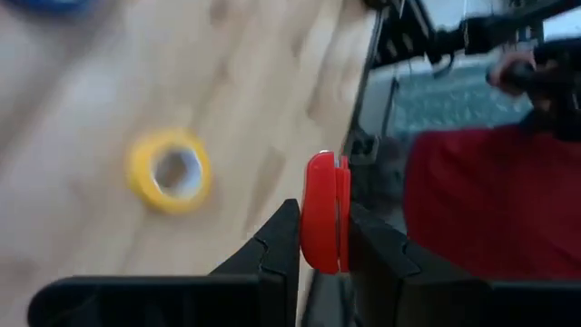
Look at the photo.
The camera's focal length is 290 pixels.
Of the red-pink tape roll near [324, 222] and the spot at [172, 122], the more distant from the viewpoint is the spot at [172, 122].
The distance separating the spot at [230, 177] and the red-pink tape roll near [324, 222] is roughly 0.22 meters.
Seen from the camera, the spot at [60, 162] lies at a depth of 0.20 meters.
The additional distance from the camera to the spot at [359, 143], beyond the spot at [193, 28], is 0.16 meters.
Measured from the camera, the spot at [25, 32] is 0.19 meters away.
